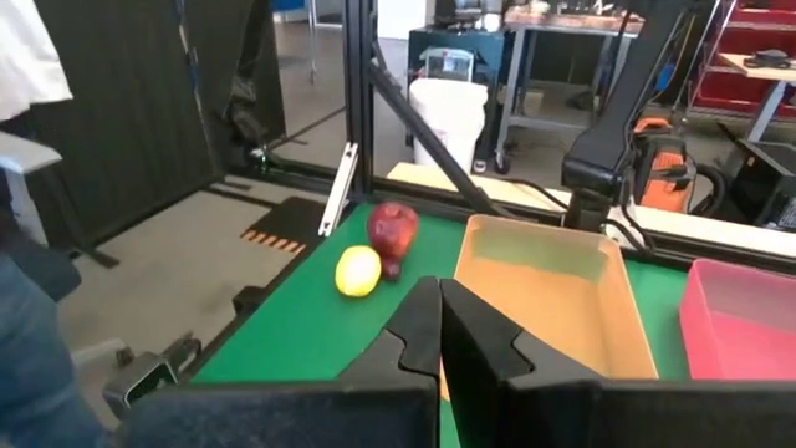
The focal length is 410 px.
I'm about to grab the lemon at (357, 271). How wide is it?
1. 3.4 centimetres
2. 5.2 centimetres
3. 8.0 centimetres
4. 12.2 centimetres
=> 2.
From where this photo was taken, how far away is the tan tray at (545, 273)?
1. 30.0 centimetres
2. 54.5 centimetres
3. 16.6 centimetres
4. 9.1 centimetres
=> 2.
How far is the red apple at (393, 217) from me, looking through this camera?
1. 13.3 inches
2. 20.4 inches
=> 2.
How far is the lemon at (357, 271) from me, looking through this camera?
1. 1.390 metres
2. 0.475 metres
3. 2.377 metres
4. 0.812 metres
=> 2.
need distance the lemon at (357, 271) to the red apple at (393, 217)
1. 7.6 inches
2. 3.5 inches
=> 2.
